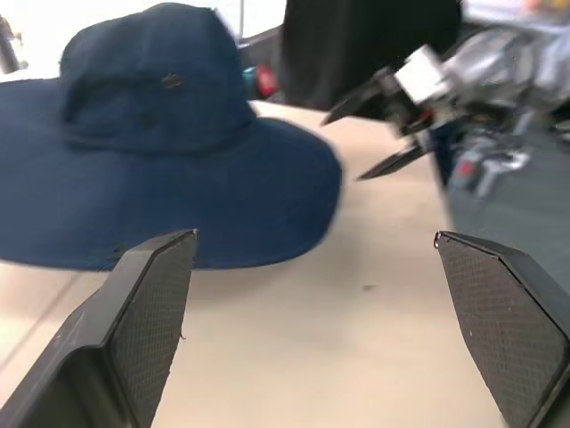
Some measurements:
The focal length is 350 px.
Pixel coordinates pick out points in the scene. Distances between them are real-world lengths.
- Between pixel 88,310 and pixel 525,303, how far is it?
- 8.0 cm.
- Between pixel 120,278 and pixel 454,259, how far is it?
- 7.9 cm.
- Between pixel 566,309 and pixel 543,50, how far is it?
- 39.7 cm.
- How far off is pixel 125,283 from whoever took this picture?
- 6.7 cm.
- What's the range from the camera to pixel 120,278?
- 6.8 cm.
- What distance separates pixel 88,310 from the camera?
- 6.1 cm.
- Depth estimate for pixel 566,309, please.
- 6.0 cm.
